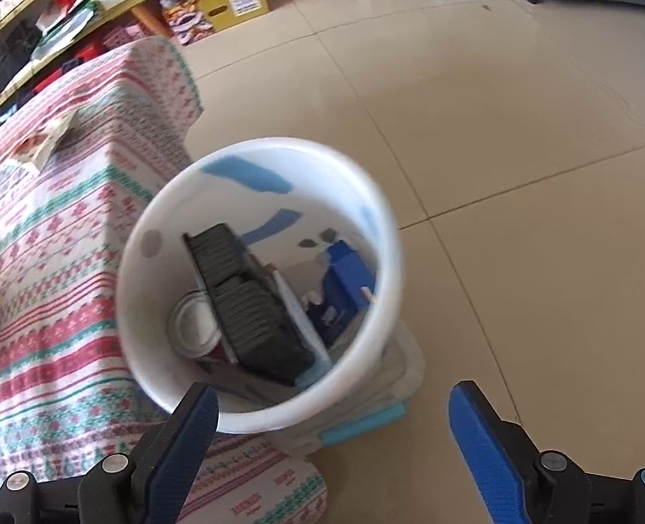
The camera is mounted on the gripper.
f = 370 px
Please report the distance between the lens and the surface at (153,193). Round it. Spell it out. Answer: thirteen inches
From where this photo was taken, how far away is the surface at (562,224)? Round it. Spell it out. Answer: twenty inches
Who's closer to the camera, the surface at (109,63) or the surface at (576,31)? Answer: the surface at (109,63)
How far is the surface at (528,130) from where the picture was taken? Round it. Spell it out. Answer: twenty-three inches
